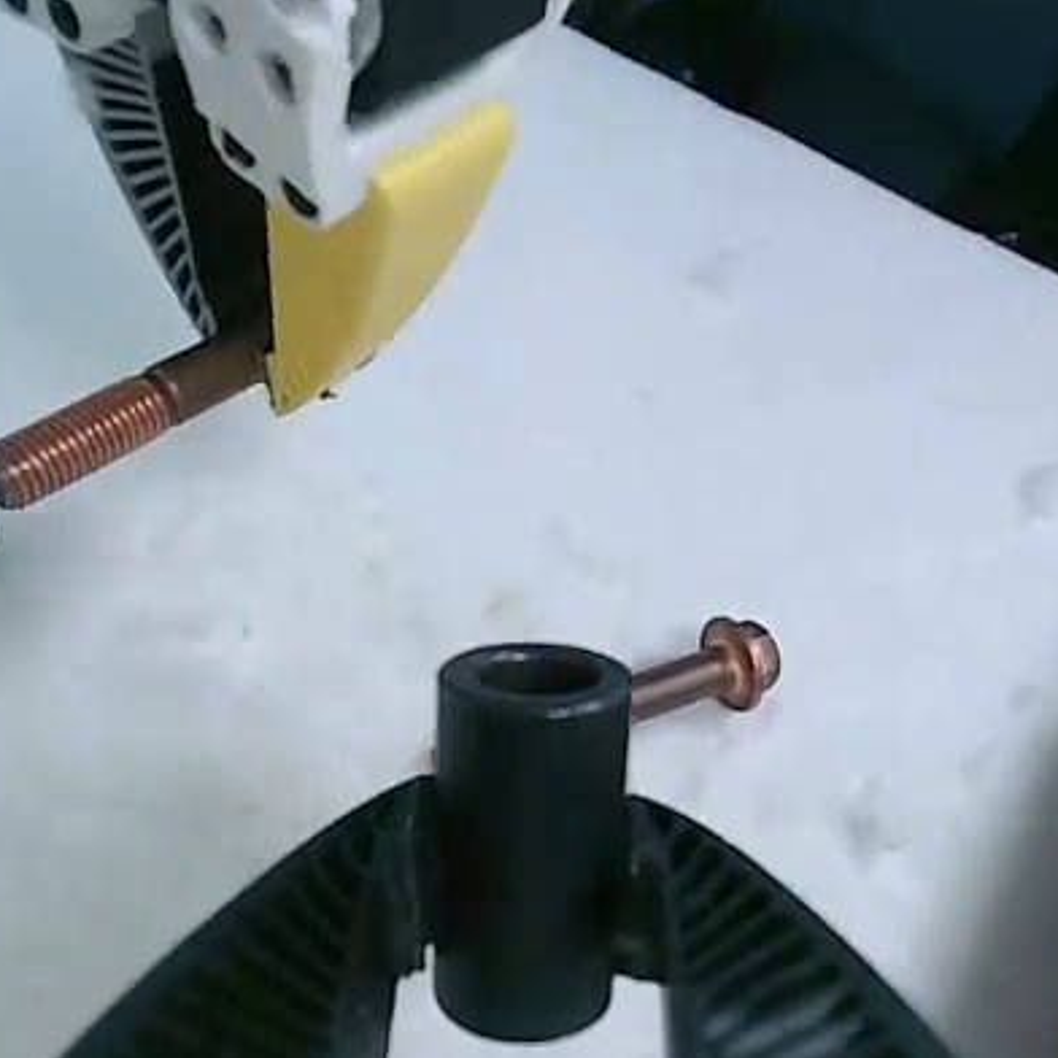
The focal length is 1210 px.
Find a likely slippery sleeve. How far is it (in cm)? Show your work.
Pixel: (527, 856)
Edges: (527, 1043), (534, 646)
Size in pixels = sqrt((534 - 527)^2 + (1043 - 646)^2) = 397 px
True size: about 4.4 cm
Distance = focal length * true size / size in pixels = 1210 * 4.4 / 397 = 13.4 cm
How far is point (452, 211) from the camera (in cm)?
15.4
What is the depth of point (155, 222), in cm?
18.3
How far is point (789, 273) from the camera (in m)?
0.37
